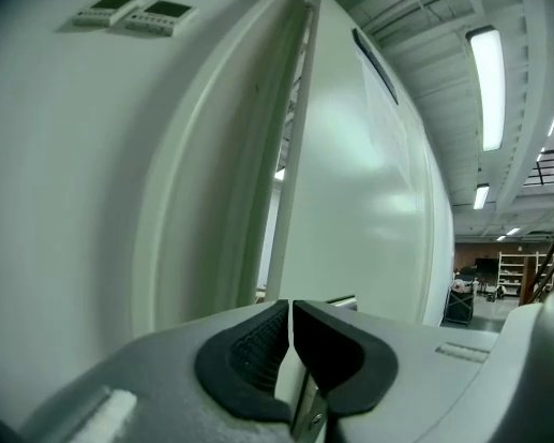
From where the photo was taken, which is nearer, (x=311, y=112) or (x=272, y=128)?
(x=311, y=112)

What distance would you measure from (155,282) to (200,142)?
12.8 centimetres

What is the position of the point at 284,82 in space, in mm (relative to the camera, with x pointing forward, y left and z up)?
(193, -8, 203)

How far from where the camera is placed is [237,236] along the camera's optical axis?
15.6cm

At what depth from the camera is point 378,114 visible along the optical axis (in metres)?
0.260

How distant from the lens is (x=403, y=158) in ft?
1.173

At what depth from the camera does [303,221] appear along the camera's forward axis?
0.135 metres

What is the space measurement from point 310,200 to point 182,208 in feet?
0.362

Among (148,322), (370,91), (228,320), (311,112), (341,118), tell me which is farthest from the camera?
(370,91)

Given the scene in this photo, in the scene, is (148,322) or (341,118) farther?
(341,118)

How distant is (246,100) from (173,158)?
0.373 feet

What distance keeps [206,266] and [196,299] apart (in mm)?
32

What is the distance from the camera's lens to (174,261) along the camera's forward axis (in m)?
0.121

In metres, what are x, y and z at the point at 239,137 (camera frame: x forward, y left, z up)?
(0.160, 0.041, 0.089)

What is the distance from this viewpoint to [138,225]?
4.15 inches

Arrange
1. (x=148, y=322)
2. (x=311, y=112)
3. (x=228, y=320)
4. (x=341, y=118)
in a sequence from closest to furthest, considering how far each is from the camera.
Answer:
(x=228, y=320), (x=148, y=322), (x=311, y=112), (x=341, y=118)

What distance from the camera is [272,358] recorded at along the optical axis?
0.074 meters

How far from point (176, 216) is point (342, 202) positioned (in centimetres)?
16.3

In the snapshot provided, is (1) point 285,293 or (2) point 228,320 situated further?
(1) point 285,293

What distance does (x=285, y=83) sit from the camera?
0.193m

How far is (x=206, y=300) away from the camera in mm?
134

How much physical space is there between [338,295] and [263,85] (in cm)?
27.3

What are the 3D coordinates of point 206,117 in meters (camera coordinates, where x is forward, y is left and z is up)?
(0.137, 0.070, 0.102)
